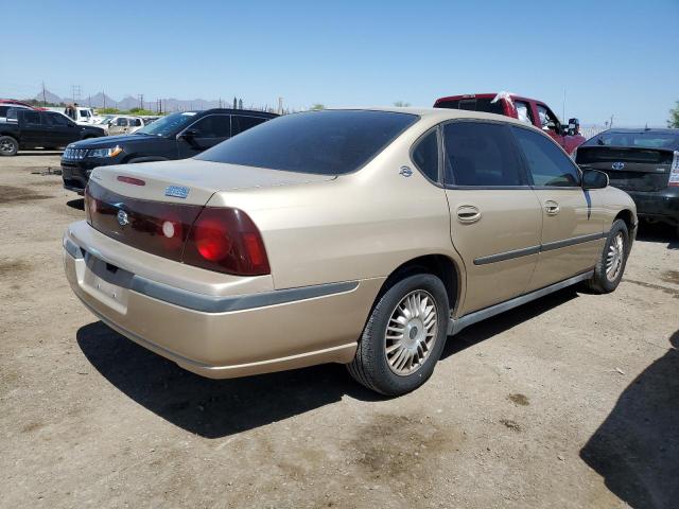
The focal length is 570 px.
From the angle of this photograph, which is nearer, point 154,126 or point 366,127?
point 366,127

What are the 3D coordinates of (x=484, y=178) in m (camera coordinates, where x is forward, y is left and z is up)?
(3.57, -0.91, 0.48)

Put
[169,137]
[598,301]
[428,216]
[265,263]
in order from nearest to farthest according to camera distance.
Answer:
[265,263] → [428,216] → [598,301] → [169,137]

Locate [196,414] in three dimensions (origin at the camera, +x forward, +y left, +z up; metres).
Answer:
(2.91, 0.73, -0.82)

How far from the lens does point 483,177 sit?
357 centimetres

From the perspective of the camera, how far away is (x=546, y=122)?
11.6m

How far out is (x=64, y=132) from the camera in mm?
18891

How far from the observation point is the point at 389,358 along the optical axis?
3076 millimetres

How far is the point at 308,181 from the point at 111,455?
5.01 ft

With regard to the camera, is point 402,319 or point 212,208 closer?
point 212,208

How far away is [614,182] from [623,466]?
599cm

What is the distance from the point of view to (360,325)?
281 cm

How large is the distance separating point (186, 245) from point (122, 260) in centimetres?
43

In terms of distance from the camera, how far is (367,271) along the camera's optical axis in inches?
108

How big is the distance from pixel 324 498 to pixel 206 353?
765 mm

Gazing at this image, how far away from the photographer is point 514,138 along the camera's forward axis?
4000 mm

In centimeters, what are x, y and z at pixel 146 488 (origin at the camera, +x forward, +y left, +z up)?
(232, 79, -95)

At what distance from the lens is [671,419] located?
10.2 feet

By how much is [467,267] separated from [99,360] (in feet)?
7.50

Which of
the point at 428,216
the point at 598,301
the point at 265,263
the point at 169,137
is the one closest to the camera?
the point at 265,263

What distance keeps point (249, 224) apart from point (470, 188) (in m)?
1.56

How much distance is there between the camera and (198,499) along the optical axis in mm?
2264

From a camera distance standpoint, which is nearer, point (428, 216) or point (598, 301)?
point (428, 216)
